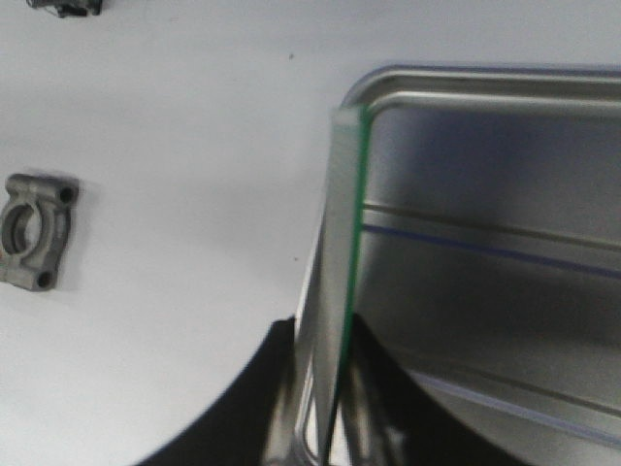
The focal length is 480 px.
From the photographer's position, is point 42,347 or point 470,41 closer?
point 470,41

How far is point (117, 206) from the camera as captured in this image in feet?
0.72

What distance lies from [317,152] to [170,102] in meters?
0.08

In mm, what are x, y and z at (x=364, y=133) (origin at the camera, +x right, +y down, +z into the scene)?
(18, -28, 152)

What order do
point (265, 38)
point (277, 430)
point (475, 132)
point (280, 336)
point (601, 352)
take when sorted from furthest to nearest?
1. point (265, 38)
2. point (475, 132)
3. point (601, 352)
4. point (280, 336)
5. point (277, 430)

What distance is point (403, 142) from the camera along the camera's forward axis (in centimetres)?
16.5

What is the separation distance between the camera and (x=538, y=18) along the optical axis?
154 millimetres

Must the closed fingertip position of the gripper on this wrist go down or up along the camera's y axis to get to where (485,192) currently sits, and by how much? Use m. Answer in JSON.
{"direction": "up", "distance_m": 0.041}

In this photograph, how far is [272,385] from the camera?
0.08 meters

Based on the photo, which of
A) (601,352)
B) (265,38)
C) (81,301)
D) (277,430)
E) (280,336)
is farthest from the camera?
(81,301)

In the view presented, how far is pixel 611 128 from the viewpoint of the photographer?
0.14 m

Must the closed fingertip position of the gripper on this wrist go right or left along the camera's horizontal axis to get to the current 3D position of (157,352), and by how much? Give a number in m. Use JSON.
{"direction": "left", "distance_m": 0.065}

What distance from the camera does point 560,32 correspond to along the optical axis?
150 millimetres

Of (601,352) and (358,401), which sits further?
(601,352)

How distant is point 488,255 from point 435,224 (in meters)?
0.02

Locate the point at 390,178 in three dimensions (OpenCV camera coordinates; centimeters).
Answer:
(2.9, -1.5, 16.5)

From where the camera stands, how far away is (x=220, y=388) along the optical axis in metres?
0.18

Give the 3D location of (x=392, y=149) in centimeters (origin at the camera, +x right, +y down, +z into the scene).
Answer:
(2.9, -2.5, 16.6)

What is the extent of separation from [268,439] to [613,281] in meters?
0.11

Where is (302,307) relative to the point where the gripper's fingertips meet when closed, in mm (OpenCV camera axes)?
(-5, -1, 57)

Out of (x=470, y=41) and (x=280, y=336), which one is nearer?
(x=280, y=336)

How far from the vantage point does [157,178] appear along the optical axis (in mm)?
211

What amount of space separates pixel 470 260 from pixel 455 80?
5.8 cm

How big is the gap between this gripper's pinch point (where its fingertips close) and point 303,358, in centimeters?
5.5

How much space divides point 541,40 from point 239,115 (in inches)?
4.42

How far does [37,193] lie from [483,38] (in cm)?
20.0

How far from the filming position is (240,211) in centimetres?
19.1
